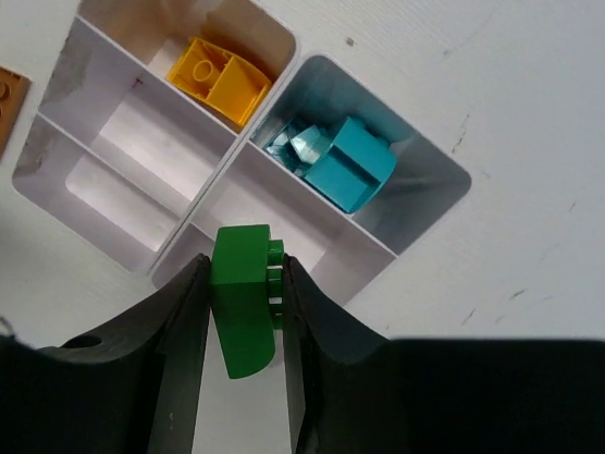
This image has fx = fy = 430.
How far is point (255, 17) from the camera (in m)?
0.188
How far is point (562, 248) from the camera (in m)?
0.333
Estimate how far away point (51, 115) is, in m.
0.230
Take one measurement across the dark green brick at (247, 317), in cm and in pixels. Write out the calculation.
Real span ≈ 5.5 cm
Edges: (247, 225), (247, 376)
Span in the image = 376 − 225 = 151 px
